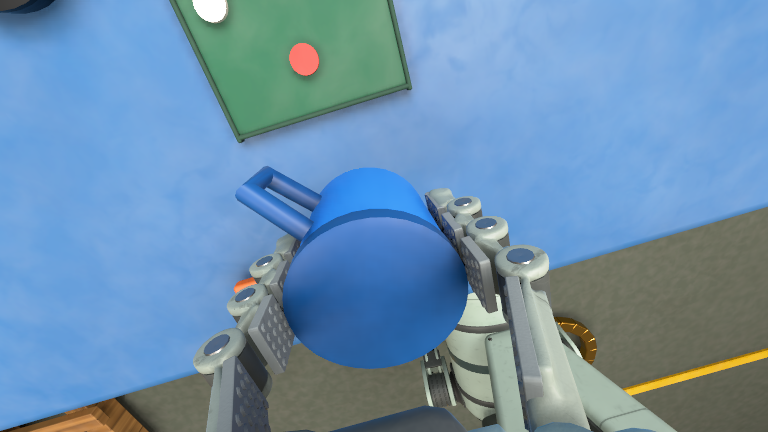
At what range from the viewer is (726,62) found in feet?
0.887

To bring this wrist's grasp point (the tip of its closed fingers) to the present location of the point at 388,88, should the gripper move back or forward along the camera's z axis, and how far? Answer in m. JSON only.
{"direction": "forward", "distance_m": 0.096}

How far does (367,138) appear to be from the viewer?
0.875 ft

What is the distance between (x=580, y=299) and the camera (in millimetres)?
1513

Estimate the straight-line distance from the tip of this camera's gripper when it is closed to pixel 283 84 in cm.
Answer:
16.5

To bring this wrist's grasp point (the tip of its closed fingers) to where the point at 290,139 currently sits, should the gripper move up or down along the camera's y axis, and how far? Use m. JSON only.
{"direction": "up", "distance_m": 0.081}

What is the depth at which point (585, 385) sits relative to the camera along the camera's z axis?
0.484 m

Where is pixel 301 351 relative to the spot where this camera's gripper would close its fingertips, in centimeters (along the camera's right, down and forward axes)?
(-40.5, 66.3, 132.4)

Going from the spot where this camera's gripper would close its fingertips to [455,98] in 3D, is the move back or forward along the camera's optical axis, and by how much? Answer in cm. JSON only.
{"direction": "forward", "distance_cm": 11.1}

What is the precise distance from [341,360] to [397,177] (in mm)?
95

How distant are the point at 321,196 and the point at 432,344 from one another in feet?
0.291

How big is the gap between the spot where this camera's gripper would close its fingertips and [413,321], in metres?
0.046

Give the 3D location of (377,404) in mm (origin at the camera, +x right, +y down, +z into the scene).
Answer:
(-37, 1074, 1681)

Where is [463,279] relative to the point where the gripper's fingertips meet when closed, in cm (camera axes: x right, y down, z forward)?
(3.8, 1.1, -3.5)

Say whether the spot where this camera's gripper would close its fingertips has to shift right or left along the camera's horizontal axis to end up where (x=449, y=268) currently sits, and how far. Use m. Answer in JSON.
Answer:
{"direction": "right", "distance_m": 0.032}

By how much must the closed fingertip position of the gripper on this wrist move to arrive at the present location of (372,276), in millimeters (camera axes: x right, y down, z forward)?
(3, 9, -40)

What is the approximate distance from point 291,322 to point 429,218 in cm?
6.9

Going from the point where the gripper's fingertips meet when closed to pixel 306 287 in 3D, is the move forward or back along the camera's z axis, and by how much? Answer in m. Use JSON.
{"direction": "back", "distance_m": 0.041}

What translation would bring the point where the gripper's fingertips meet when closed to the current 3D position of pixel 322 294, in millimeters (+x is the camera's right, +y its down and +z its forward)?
(-16, 16, -39)

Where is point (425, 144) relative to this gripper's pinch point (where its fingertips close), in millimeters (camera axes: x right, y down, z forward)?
(46, -80, 125)
